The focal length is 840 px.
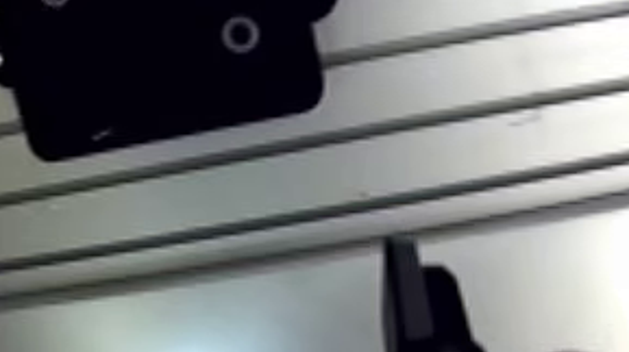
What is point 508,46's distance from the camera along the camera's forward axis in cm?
51.2

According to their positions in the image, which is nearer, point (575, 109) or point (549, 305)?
point (575, 109)

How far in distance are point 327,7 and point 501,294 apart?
22.2 cm

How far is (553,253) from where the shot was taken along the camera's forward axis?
54.4cm

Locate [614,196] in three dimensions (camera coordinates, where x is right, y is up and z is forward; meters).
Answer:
(0.203, -0.014, 0.539)

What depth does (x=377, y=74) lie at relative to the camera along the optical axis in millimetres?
524

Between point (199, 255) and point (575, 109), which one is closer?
point (575, 109)

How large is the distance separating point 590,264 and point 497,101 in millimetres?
131

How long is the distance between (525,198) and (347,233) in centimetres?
12.2

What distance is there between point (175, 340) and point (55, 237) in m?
0.11

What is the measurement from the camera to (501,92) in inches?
20.50

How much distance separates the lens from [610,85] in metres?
0.52

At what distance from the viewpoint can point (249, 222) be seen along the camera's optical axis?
566 mm

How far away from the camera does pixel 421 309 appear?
0.14 m

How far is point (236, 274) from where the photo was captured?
0.56 metres

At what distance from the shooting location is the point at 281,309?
1.870 ft

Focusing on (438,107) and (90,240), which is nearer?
(438,107)

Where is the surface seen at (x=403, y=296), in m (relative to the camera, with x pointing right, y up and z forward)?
(0.015, -0.021, 0.142)

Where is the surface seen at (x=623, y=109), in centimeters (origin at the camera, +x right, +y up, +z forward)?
(20.2, 4.3, 51.9)

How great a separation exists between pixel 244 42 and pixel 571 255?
10.15 inches

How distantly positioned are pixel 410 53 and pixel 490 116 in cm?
6.6
